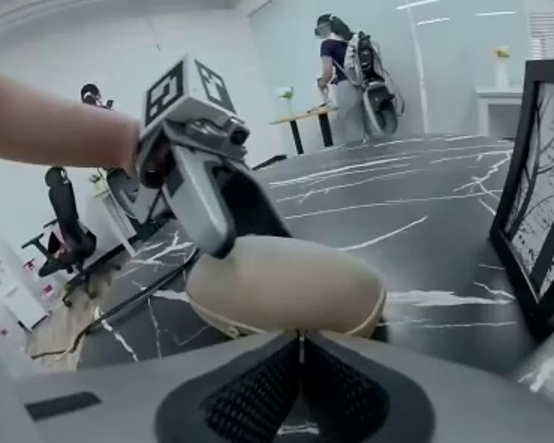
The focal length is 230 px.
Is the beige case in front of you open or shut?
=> It looks shut.
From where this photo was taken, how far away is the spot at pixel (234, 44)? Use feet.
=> 9.6 feet
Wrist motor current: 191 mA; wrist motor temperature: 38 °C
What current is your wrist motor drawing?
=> 191 mA
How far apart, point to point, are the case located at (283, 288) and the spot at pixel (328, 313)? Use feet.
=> 0.1 feet
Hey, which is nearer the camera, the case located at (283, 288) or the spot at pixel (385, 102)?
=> the case located at (283, 288)
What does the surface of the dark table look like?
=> It is dark with white, marble-like veins running across it.
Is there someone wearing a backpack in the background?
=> Yes, there is.
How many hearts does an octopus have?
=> Three.
